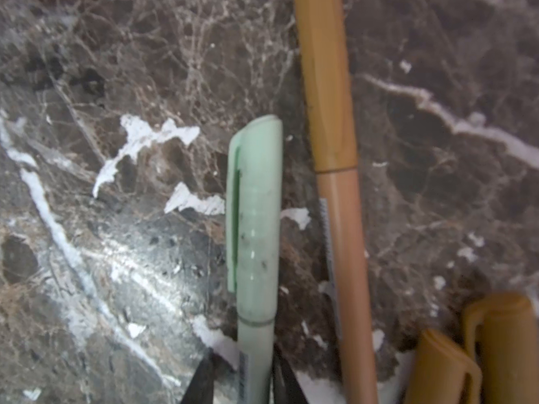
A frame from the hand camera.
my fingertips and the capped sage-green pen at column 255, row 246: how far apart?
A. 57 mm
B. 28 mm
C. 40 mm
C.

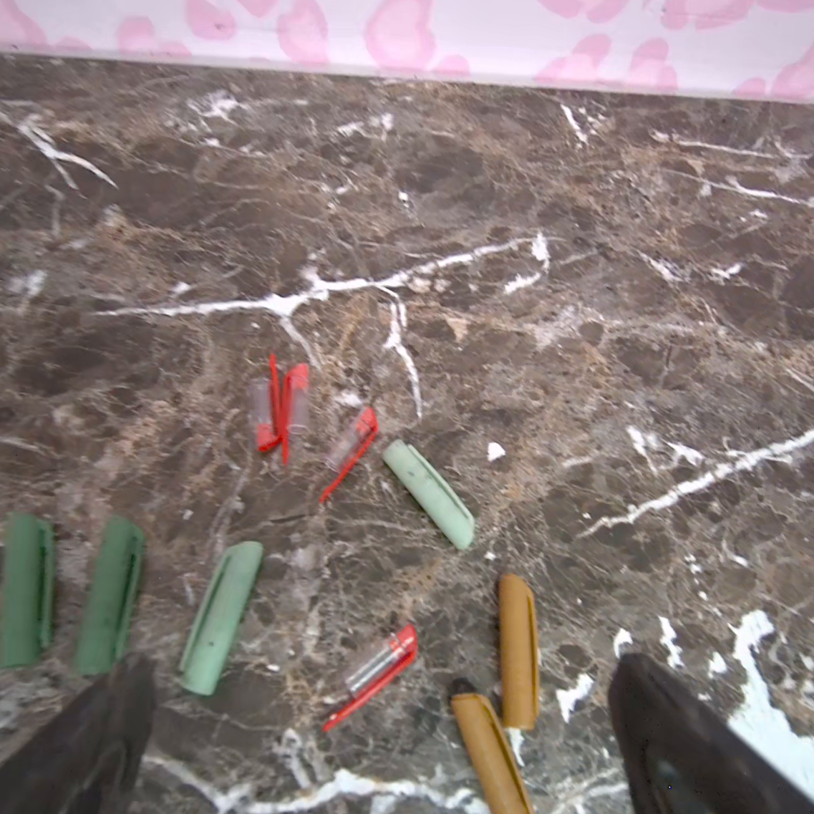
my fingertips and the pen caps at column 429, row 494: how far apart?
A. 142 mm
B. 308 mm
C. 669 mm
A.

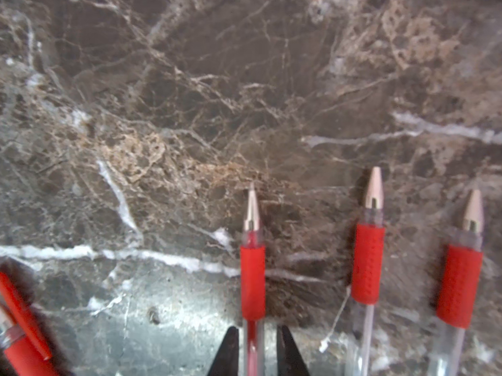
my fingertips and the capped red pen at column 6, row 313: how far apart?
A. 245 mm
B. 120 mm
B.

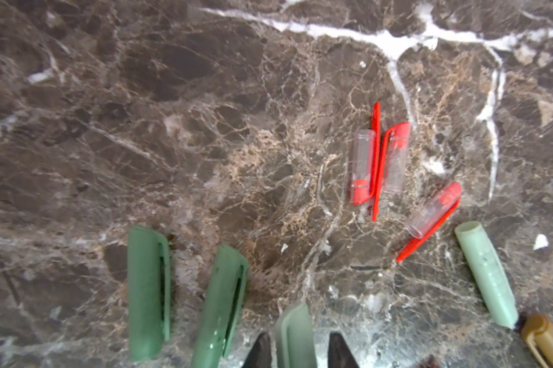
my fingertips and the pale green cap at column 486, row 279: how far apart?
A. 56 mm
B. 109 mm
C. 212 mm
B.

